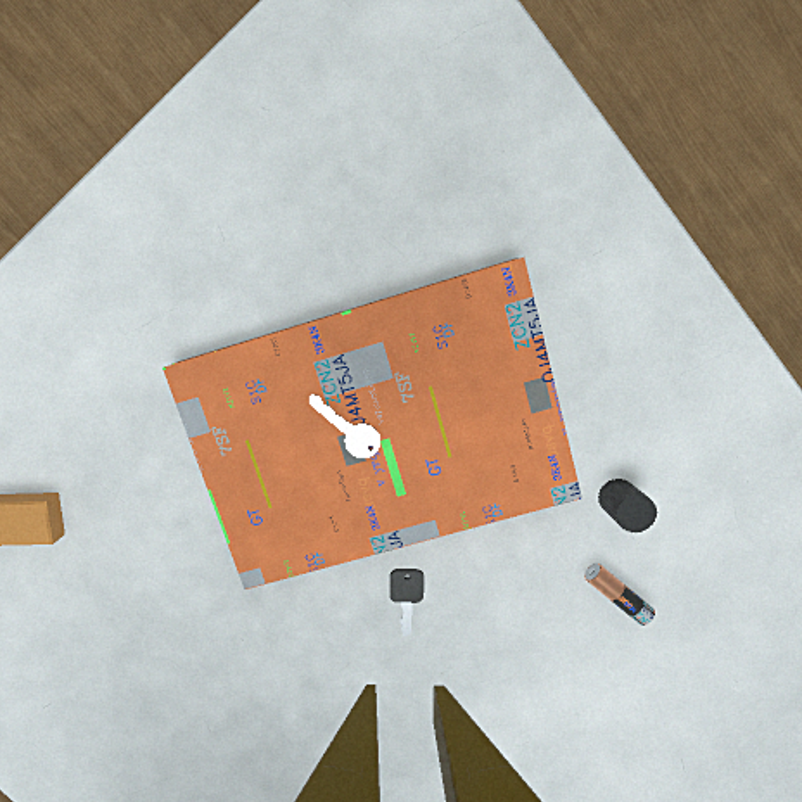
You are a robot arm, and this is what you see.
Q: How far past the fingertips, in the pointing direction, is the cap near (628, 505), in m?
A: Roughly 0.228 m ahead of the tips.
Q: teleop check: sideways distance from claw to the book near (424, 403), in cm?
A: That's 2.8 cm to the right.
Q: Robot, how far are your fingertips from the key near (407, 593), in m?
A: Roughly 0.282 m.
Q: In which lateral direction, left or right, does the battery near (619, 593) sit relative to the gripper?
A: Easy: right.
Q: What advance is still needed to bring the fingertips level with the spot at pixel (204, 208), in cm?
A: Something like 26.3 cm.
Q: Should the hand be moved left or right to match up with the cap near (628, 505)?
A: From what I can see, right.
